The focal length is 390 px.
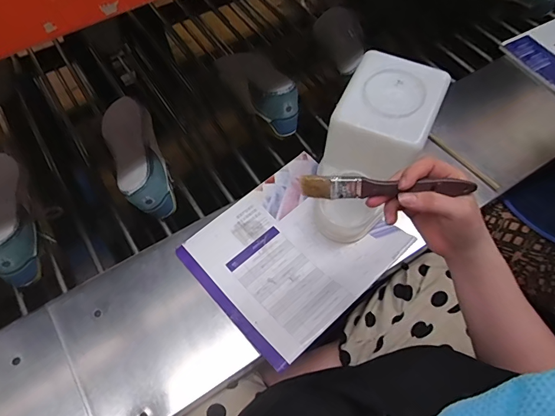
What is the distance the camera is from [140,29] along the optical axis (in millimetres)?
925

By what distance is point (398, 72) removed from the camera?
1.867 feet

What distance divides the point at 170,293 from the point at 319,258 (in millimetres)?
238

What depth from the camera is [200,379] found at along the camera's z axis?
21.01 inches

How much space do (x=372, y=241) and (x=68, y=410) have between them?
500 millimetres

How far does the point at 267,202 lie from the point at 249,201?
32mm

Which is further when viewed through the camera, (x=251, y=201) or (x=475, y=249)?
(x=251, y=201)

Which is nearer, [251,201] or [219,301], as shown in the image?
[219,301]

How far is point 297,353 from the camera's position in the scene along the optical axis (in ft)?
1.720

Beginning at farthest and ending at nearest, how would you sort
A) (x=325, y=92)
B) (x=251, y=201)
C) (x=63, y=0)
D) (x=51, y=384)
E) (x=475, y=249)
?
(x=325, y=92) → (x=251, y=201) → (x=51, y=384) → (x=475, y=249) → (x=63, y=0)

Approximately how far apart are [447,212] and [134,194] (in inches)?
17.74

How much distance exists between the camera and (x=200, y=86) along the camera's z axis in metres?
1.035

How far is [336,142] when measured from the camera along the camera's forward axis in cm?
58.6

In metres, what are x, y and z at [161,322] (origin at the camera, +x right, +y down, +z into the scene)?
(-0.171, 0.168, 0.559)

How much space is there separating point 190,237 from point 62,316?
0.221m

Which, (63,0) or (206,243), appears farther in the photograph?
(206,243)

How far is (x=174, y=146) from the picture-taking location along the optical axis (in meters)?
1.091

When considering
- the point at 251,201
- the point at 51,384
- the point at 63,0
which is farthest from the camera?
the point at 251,201

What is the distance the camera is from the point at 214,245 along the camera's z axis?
61.7 centimetres

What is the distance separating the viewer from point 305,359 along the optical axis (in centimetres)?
67.4

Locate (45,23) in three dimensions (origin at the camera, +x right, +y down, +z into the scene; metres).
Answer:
(-0.186, -0.148, 0.299)

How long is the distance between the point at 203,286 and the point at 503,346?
391mm

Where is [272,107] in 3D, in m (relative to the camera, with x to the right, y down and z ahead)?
(-0.009, -0.181, 0.694)
